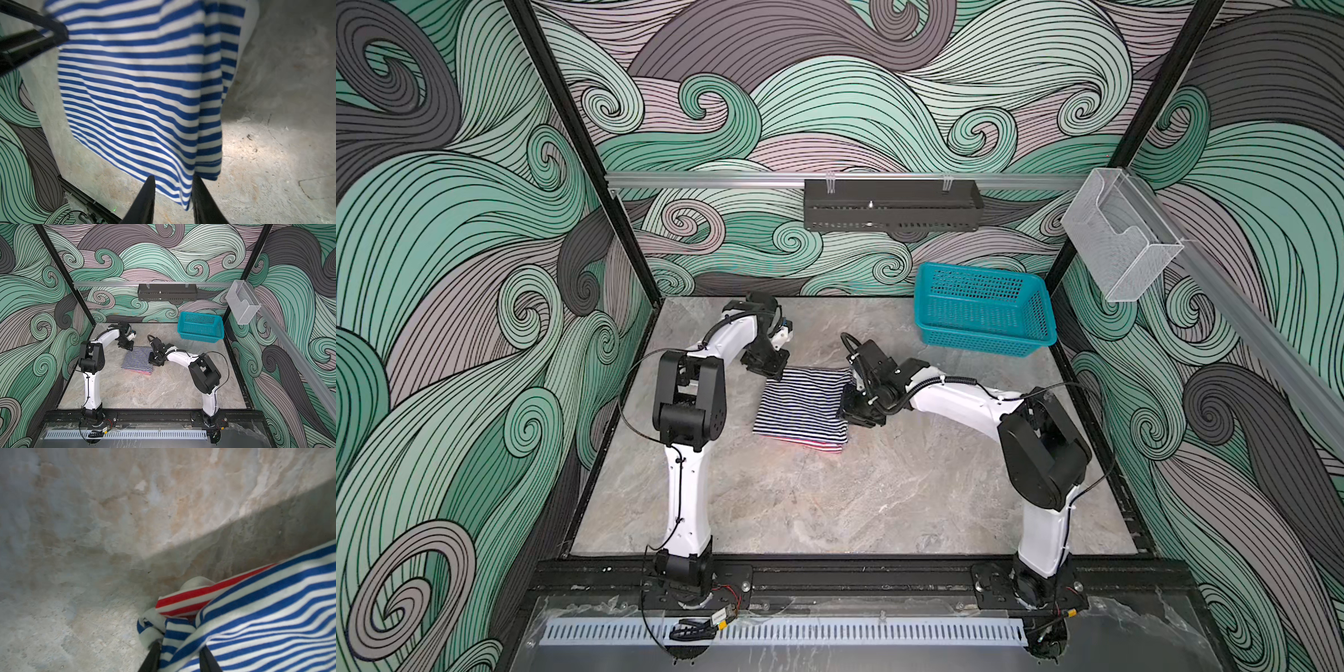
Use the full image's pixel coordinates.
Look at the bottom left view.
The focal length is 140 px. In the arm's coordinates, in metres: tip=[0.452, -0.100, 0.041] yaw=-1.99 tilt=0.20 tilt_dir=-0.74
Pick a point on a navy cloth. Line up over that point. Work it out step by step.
Navy cloth: pixel (282, 615)
Where the gripper would land: (178, 650)
Offset right in the picture ≈ 0.066 m
Offset up in the picture ≈ 0.025 m
Picture right, in the arm's axes = (cos(yaw), sin(yaw)) = (cos(-1.99), sin(-1.99)) = (-0.407, -0.913)
Picture up, in the arm's axes = (-sin(yaw), cos(yaw)) = (0.913, -0.407)
Move = offset right * picture right + offset up * picture up = 0.066 * (-0.407, -0.913) + 0.025 * (0.913, -0.407) = (-0.004, -0.070) m
New position = tip + move = (0.452, -0.100) + (-0.004, -0.070) = (0.448, -0.170) m
Length of the move = sqrt((-0.004)^2 + (-0.070)^2) = 0.070 m
Lined up to begin with (within 0.02 m)? 0.070 >= 0.02, so no
